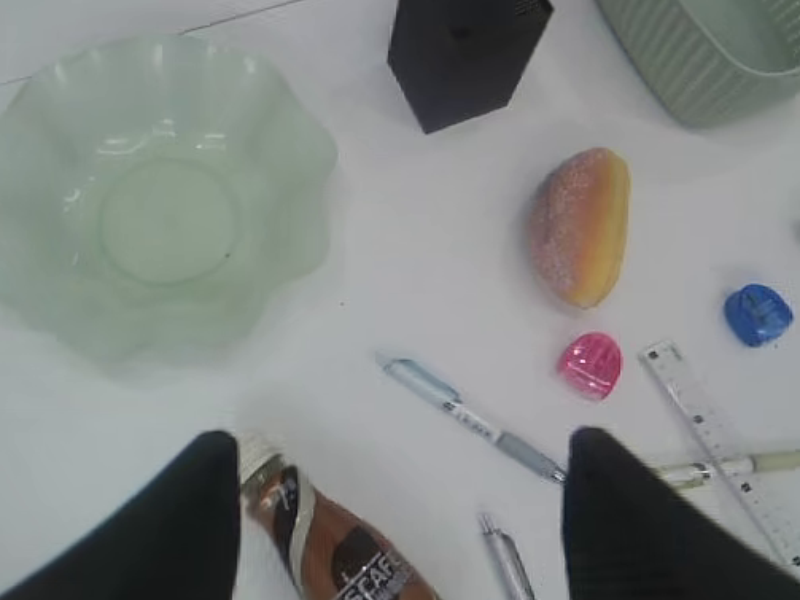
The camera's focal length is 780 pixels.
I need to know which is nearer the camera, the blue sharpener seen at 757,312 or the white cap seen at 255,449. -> The white cap sits closer.
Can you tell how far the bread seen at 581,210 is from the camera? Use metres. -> Somewhere near 0.503 metres.
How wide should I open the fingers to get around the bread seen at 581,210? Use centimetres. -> Approximately 6.1 centimetres.
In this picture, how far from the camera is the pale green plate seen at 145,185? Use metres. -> Estimated at 0.537 metres.
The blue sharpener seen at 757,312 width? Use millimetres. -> About 39 millimetres across.
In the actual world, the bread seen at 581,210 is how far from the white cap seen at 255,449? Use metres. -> They're about 0.251 metres apart.
